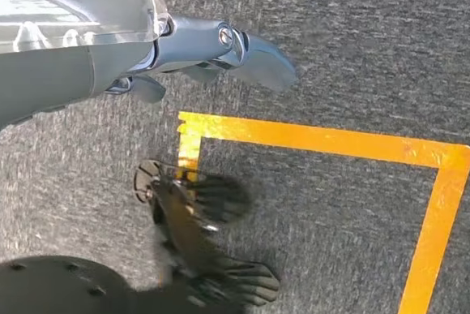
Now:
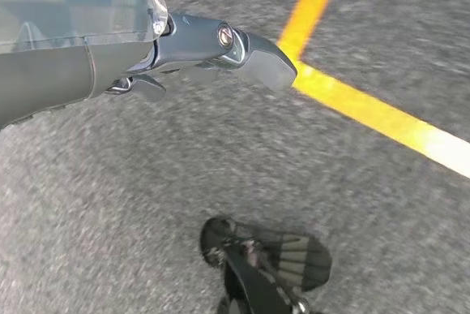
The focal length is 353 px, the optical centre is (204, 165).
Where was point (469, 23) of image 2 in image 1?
out of view
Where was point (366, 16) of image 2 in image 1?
out of view
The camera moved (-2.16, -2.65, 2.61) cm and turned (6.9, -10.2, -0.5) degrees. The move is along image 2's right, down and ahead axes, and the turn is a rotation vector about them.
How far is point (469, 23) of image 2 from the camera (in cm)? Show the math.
Match in image 1: out of view, so can't triangulate
Depth ~ 24.4 cm
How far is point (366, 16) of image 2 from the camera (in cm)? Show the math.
Match in image 1: out of view, so can't triangulate
Depth ~ 27.1 cm
